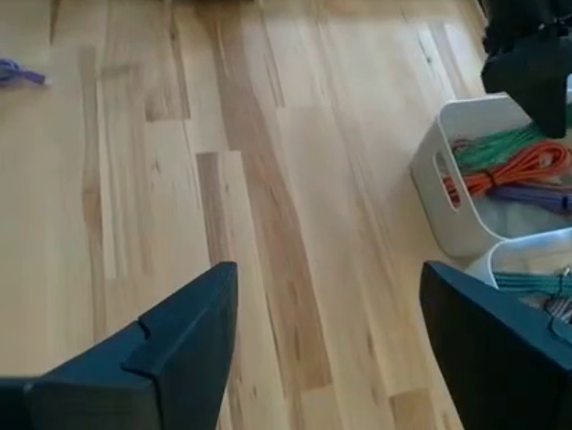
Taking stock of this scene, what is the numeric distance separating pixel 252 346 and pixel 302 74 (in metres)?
0.298

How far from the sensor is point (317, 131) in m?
0.473

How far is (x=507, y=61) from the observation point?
10.48 inches

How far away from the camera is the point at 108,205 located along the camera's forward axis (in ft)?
1.317

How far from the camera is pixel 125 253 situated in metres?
0.388

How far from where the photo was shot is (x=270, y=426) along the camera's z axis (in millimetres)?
356

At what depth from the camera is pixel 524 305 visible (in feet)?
0.261

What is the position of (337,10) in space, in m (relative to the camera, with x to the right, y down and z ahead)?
(0.064, -0.255, 0.548)

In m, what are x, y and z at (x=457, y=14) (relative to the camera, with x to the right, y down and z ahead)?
(0.230, -0.268, 0.585)

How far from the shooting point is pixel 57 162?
408 mm

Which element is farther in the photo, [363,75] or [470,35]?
[470,35]

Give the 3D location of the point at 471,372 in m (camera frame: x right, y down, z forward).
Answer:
(0.034, 0.029, 0.083)

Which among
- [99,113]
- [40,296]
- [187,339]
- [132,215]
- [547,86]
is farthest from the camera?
[99,113]

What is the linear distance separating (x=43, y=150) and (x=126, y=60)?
5.04 inches

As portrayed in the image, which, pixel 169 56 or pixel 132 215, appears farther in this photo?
pixel 169 56

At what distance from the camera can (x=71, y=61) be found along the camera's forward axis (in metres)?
0.451

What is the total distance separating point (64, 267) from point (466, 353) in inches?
14.31

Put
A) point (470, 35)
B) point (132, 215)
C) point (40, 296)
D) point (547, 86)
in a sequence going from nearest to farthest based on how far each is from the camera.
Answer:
1. point (547, 86)
2. point (40, 296)
3. point (132, 215)
4. point (470, 35)

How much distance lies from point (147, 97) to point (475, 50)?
0.412m

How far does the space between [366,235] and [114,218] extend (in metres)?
0.233

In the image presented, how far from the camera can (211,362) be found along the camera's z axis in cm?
8.2

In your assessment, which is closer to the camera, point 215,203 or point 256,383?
point 256,383

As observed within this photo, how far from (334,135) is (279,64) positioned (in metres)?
0.105
